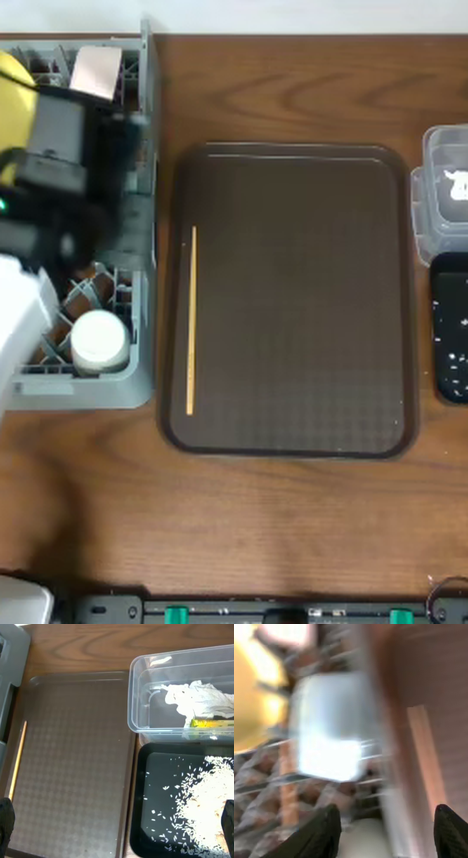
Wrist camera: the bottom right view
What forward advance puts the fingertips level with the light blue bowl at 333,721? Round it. approx. 10 centimeters
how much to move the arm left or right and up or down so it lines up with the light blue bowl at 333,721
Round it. left: 4 centimeters; up: 1 centimeter
